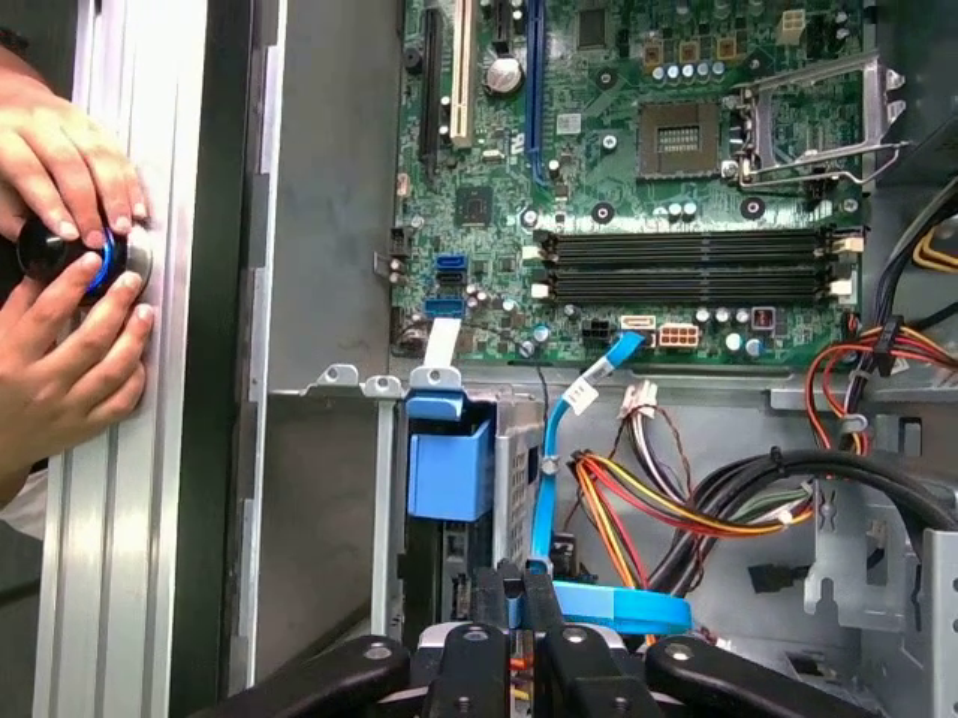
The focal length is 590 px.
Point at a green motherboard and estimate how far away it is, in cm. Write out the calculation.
Pixel: (630, 231)
Opposite edges: (398, 177), (858, 185)
Apparent span = √((858 - 398)² + (185 - 177)²) = 460 px
True span ≈ 23.9 cm
Distance = focal length × true span / apparent span = 590 × 23.9 / 460 = 30.7 cm
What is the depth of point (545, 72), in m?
0.33
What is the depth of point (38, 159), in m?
0.36
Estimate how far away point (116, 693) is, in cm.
40.0
